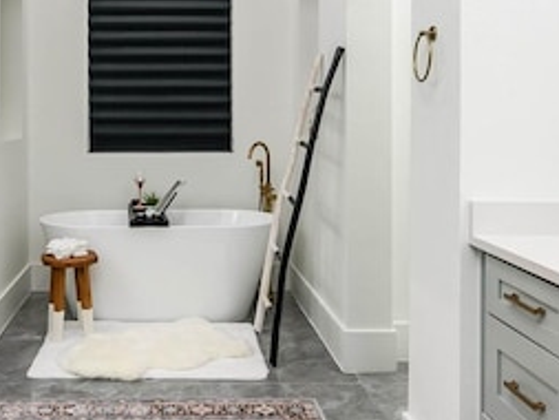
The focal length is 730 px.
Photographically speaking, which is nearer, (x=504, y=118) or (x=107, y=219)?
(x=504, y=118)

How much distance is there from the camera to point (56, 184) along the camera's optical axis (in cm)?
481

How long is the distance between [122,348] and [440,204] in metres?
1.93

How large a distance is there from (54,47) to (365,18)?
2311 millimetres

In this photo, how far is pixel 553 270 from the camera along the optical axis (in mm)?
1778

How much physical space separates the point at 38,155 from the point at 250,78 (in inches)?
60.5

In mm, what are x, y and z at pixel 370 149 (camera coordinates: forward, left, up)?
(3543, -409, 295)

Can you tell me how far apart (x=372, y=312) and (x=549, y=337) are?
183 centimetres

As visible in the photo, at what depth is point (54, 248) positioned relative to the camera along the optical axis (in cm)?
382

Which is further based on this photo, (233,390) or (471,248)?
(233,390)

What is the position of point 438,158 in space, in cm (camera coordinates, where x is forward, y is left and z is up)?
(234, -47, 17)

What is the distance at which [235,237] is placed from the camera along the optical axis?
4.13 m

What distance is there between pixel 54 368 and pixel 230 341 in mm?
907

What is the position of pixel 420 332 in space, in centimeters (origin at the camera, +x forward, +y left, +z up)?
(258, -45, -39)

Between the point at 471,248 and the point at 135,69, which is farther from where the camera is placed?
the point at 135,69

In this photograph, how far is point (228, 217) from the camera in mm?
4777

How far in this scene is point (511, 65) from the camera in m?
2.17

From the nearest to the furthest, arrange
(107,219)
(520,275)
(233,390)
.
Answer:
(520,275) → (233,390) → (107,219)

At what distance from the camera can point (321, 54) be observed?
3936 millimetres

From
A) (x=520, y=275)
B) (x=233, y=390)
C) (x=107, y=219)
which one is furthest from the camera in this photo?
(x=107, y=219)

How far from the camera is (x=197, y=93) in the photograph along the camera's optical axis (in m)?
4.92

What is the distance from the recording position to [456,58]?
7.12 feet

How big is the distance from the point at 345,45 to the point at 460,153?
57.3 inches
